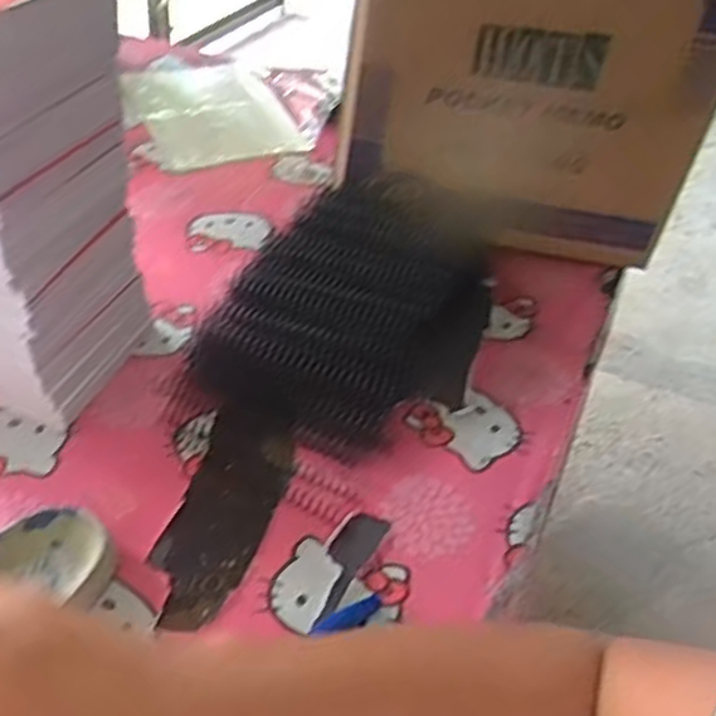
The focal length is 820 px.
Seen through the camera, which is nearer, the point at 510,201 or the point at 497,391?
the point at 497,391

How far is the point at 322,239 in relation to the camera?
2.266 feet

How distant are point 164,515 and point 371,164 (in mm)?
393

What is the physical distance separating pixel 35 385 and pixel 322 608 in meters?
0.25

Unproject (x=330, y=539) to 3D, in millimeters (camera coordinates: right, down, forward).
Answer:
(-18, 117, 524)

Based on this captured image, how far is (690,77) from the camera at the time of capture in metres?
0.73

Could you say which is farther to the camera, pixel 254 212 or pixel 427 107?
pixel 254 212

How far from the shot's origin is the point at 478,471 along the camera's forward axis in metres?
0.59

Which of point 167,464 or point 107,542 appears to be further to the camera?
point 167,464

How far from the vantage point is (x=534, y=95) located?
69.8 cm

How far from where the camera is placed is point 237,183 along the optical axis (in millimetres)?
845

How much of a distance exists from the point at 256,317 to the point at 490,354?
0.19 metres

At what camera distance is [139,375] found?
626mm

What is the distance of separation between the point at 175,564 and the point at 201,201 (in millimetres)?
436

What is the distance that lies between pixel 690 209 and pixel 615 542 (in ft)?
4.62

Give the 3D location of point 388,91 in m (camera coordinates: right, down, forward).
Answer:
(0.025, -0.230, 0.720)

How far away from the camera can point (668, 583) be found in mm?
1709

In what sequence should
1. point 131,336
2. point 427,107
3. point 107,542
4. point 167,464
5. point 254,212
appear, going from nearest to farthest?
point 107,542 < point 167,464 < point 131,336 < point 427,107 < point 254,212

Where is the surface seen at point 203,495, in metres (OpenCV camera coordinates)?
(-0.105, 0.093, 0.541)

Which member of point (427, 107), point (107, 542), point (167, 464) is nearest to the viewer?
point (107, 542)

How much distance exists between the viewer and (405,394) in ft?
2.04

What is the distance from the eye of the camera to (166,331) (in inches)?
26.37

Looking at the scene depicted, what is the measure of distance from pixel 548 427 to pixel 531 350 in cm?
8.4
